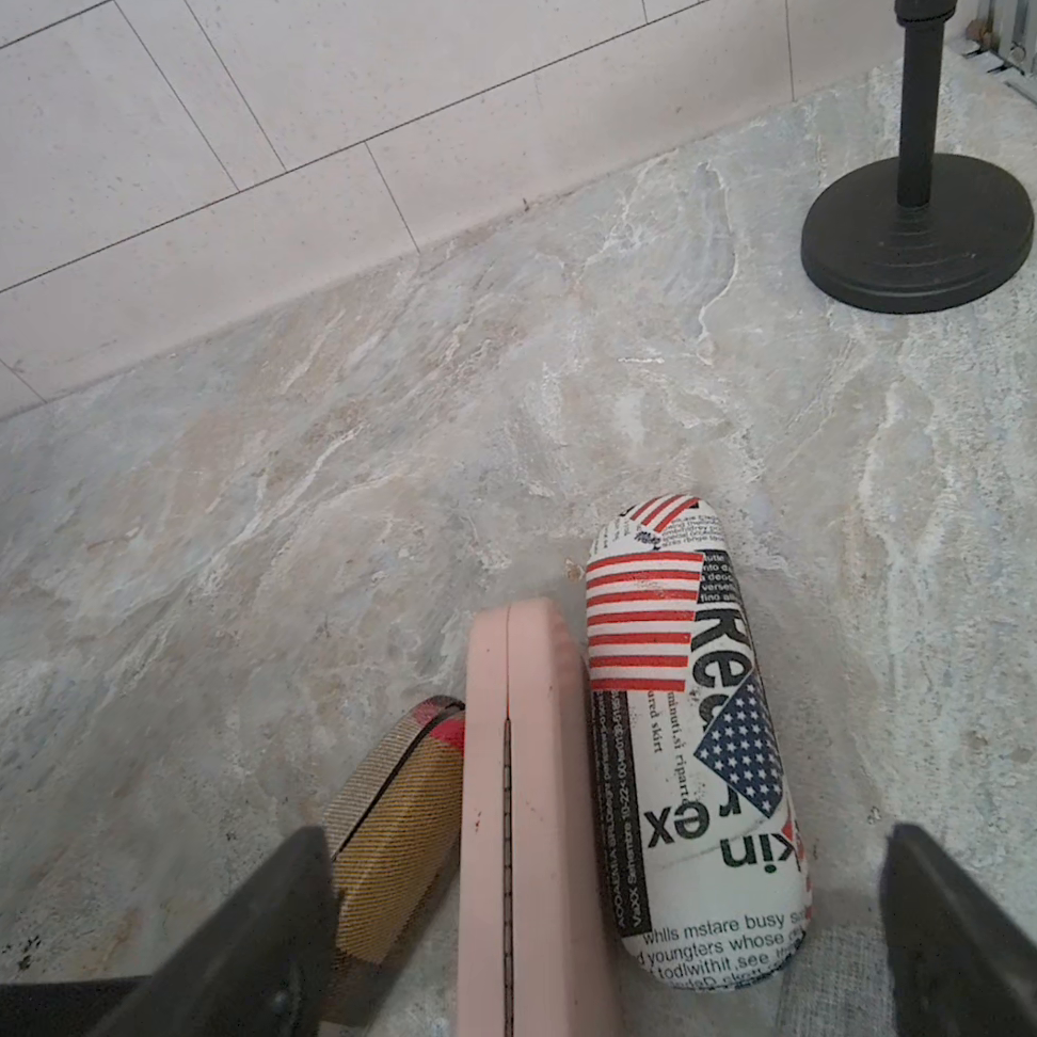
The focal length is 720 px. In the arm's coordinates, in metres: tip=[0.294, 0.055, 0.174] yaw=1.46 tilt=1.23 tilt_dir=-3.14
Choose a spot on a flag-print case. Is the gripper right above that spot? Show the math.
Flag-print case: pixel (695, 742)
Going straight down, the gripper lands at: (767, 1026)
Offset right in the image ≈ -0.009 m
Offset up in the image ≈ 0.064 m
Image right, in the arm's axes = (cos(yaw), sin(yaw)) = (cos(1.46), sin(1.46)) = (0.111, 0.994)
Image up, in the arm's axes = (-sin(yaw), cos(yaw)) = (-0.994, 0.111)
Move = offset right × image right + offset up × image up = -0.009 × (0.111, 0.994) + 0.064 × (-0.994, 0.111) = (-0.065, -0.002) m
Goal = tip + move = (0.294, 0.055) + (-0.065, -0.002) = (0.229, 0.053) m
Distance to move = √((-0.065)² + (-0.002)²) = 0.065 m
Lined up (within 0.02 m)? 0.065 ≥ 0.02, so no
